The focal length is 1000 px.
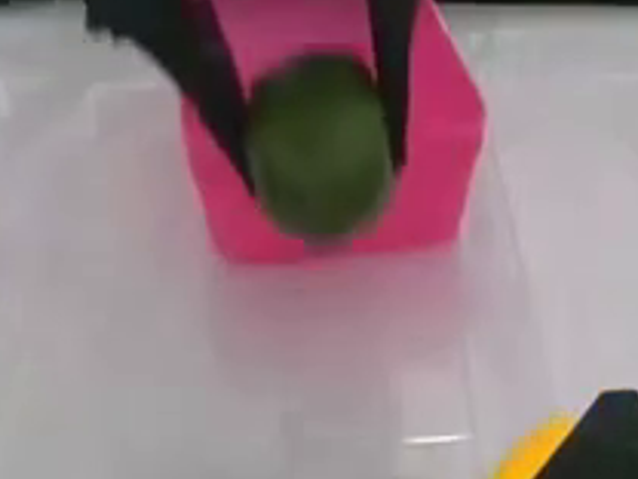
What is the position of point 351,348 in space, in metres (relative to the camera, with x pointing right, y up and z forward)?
(0.015, -0.044, 0.408)

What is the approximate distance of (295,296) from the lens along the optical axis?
435mm

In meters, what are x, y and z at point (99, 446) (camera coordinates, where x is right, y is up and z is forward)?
(-0.074, -0.073, 0.375)

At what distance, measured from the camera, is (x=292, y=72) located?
34.1 centimetres

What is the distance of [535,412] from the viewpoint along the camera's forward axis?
375 millimetres

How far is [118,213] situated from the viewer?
1.601 ft

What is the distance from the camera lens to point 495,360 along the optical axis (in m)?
0.399

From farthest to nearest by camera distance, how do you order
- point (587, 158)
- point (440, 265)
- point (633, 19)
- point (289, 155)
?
point (633, 19), point (587, 158), point (440, 265), point (289, 155)

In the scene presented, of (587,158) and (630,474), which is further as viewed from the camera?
(587,158)

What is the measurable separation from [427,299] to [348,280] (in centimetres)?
3.6

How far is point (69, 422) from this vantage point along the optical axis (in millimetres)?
385

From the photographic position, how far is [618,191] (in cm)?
49.1

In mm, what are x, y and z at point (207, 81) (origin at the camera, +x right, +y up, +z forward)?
(-33, 50, 334)

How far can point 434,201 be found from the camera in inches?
16.63

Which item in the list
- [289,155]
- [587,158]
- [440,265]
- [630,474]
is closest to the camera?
[630,474]

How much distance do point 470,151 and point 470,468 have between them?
129 mm

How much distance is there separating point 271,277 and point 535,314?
11.5 centimetres

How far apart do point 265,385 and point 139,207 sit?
132mm

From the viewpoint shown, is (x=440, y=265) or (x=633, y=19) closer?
(x=440, y=265)

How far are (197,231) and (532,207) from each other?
0.157 meters

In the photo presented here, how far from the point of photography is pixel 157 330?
1.384ft

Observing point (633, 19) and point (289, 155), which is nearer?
point (289, 155)

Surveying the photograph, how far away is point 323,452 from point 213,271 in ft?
0.375
